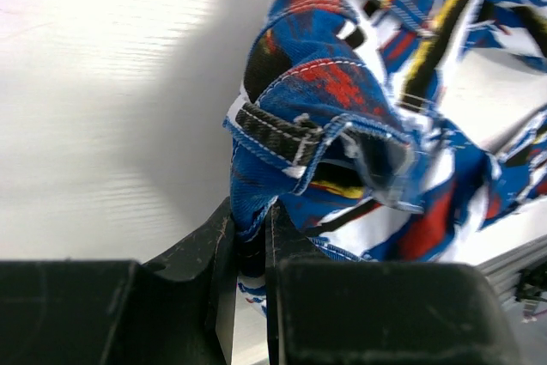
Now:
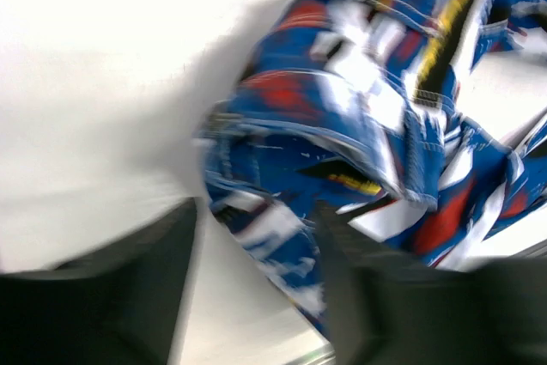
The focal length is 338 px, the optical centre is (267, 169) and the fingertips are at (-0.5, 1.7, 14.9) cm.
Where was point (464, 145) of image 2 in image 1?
[443, 147]
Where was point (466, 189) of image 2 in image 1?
[449, 192]
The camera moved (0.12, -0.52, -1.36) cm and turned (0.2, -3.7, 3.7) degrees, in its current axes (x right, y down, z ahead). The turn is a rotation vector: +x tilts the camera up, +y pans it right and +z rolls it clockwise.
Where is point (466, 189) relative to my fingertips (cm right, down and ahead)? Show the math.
Same point in image 1: (449, 192)
Lens distortion: small, but there's too little parallax to triangulate reliably
Depth by eye ≈ 30.5 cm
Right of the camera ≈ 18.2 cm
Down from the camera ≈ 1.9 cm
From the fingertips = (right, down, depth) − fingertips = (18.2, 1.9, 30.5) − (-0.5, 1.7, 14.9) = (18.7, 0.2, 15.6) cm
Is that point where the fingertips would close? no
